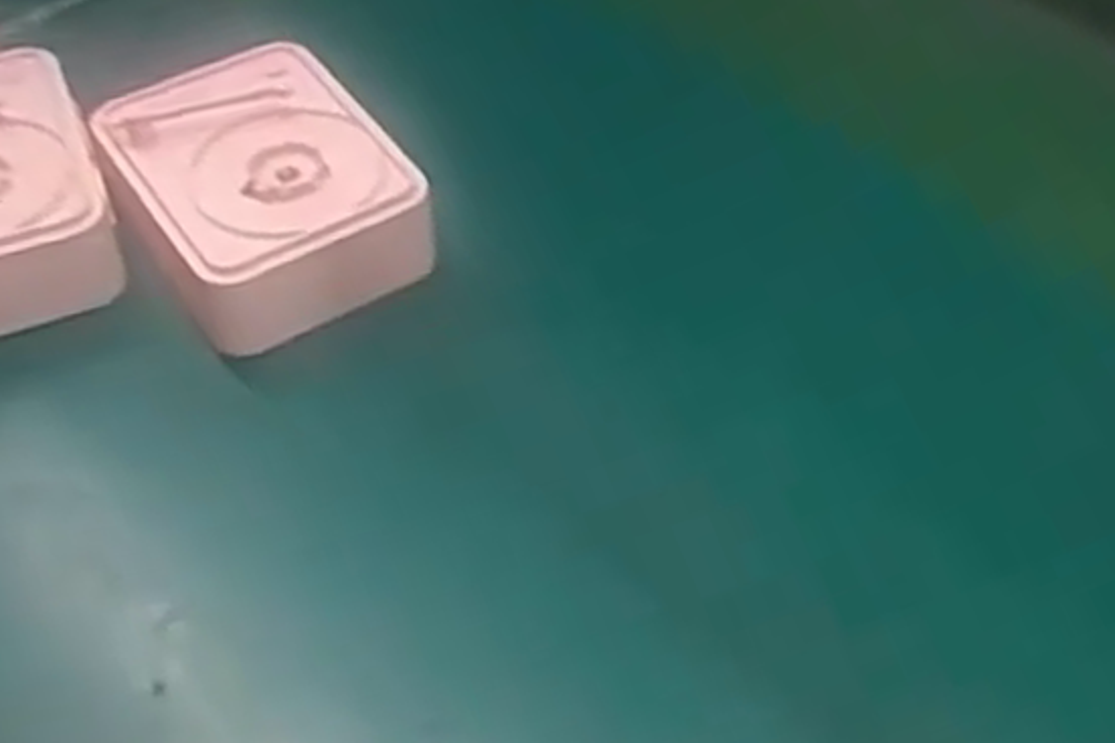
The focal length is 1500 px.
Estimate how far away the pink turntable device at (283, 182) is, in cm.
61.1
